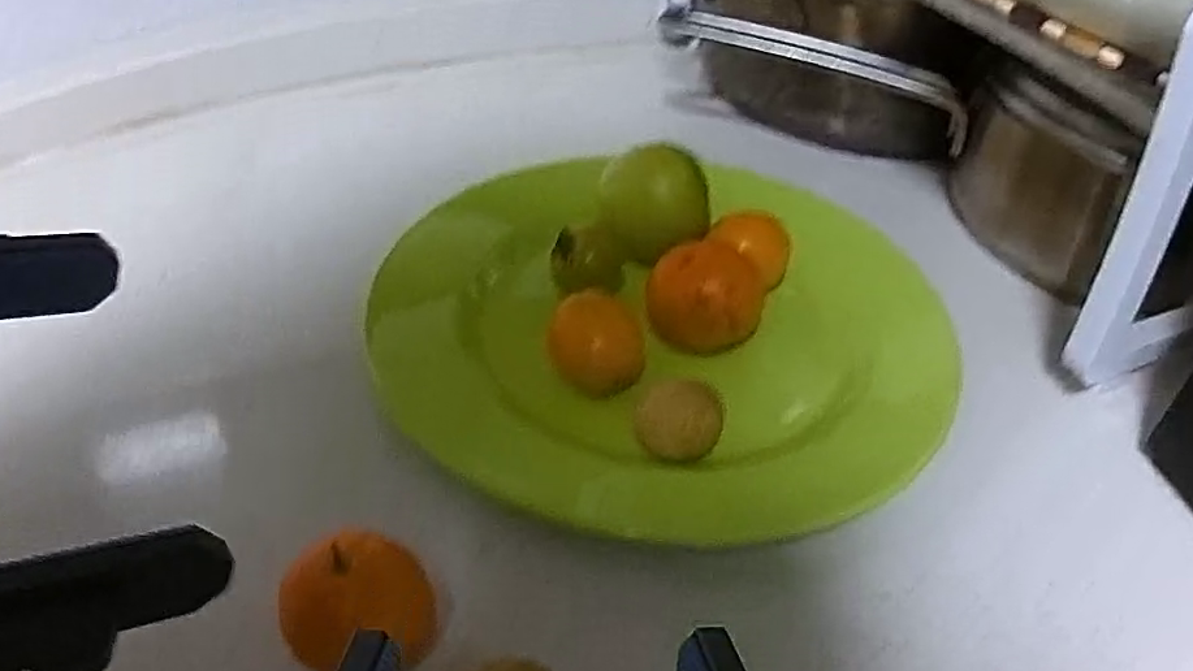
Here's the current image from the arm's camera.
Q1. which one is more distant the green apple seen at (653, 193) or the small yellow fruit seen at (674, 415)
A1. green apple

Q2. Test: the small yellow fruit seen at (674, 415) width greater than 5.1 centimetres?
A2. No.

